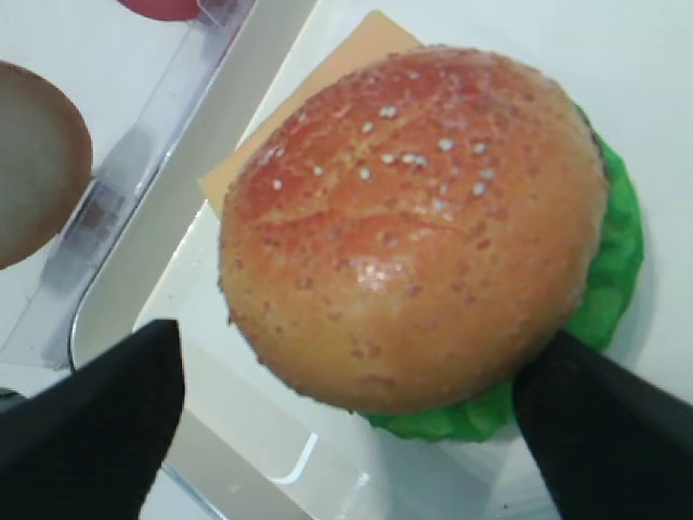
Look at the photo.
The horizontal offset in the image from the tool tip to the white rectangular tray at (617, 56) is 97 mm to the right.
In my own camera frame, to point at the white rectangular tray at (617, 56) I have to go up.
The camera's distance to the white rectangular tray at (617, 56) comes out to 191 mm.
